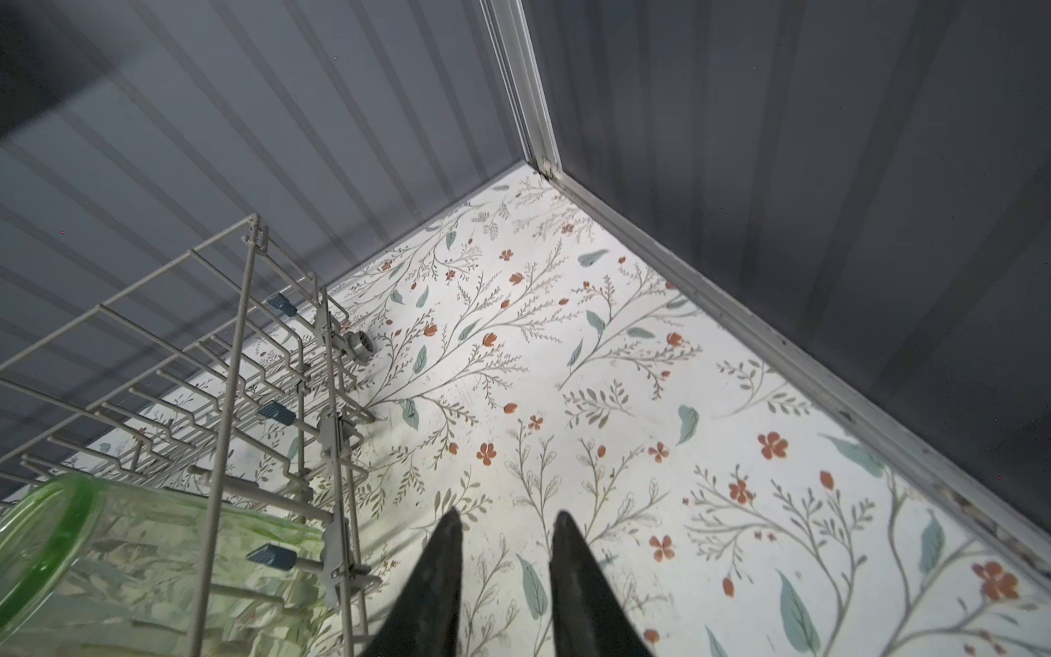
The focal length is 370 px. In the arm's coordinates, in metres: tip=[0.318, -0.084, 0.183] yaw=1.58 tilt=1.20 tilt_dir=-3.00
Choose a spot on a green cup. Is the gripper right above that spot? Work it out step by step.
Green cup: pixel (143, 546)
Spot straight below the gripper: (601, 608)
Offset right in the image ≈ -0.220 m
Offset up in the image ≈ 0.018 m
Image right, in the arm's axes = (cos(yaw), sin(yaw)) = (cos(1.58), sin(1.58)) = (-0.009, 1.000)
Image up, in the arm's axes = (-sin(yaw), cos(yaw)) = (-1.000, -0.009)
Move = offset right * image right + offset up * image up = -0.220 * (-0.009, 1.000) + 0.018 * (-1.000, -0.009) = (-0.016, -0.220) m
New position = tip + move = (0.318, -0.084) + (-0.016, -0.220) = (0.302, -0.304) m
Distance to move = sqrt((-0.016)^2 + (-0.220)^2) = 0.221 m
Lined up (within 0.02 m)? 0.221 >= 0.02, so no
